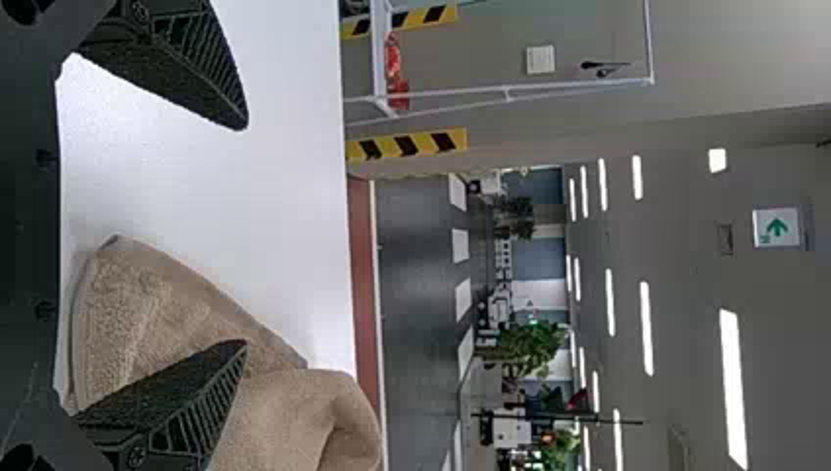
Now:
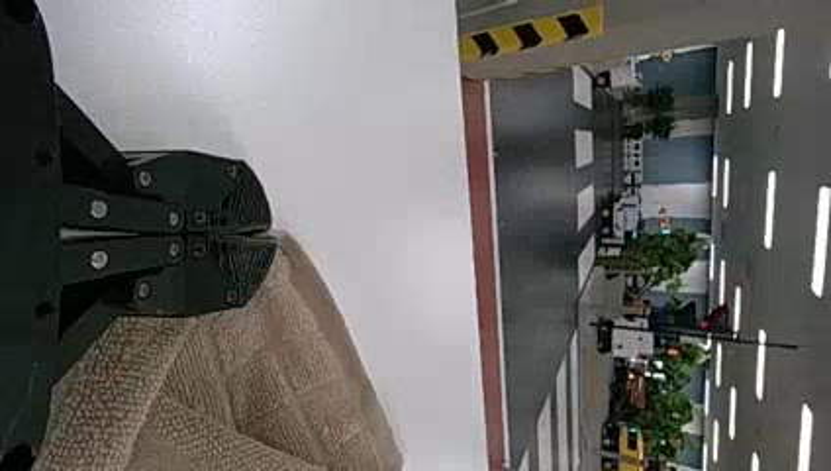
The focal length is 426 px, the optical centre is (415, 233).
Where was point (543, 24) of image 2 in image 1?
[419, 138]
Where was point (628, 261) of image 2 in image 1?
[503, 352]
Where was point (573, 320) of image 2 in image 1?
[455, 412]
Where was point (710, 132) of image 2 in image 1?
[562, 235]
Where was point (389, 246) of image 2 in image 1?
[283, 303]
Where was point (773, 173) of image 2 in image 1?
[609, 271]
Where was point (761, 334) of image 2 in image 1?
[615, 413]
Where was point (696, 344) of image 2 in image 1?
[567, 430]
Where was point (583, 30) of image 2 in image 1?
[451, 146]
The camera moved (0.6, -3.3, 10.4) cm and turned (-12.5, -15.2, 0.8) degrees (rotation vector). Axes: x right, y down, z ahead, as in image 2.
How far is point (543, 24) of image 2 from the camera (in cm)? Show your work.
Same point in image 1: (419, 138)
Lens distortion: small
Corrected for the turn = (419, 138) rotated by (12.5, 15.2, -0.8) degrees = (538, 26)
Parallax in x = 538 - 543 = -5 px, too small to triangulate
Depth ≈ 175.6 cm
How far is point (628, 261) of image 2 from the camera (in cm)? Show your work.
Same point in image 1: (503, 352)
Lens distortion: small
Corrected for the turn = (503, 352) rotated by (12.5, 15.2, -0.8) degrees = (626, 260)
Parallax in x = 626 - 628 = -2 px, too small to triangulate
Depth ≈ 782.1 cm
